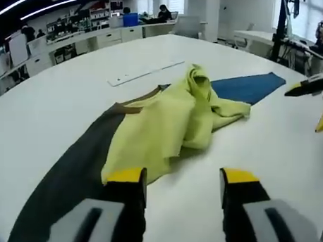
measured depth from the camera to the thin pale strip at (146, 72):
18.2 inches.
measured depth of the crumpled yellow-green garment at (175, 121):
7.7 inches.
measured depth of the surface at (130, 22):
83.5 inches.
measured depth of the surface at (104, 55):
26.8 inches.
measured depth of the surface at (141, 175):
4.0 inches.
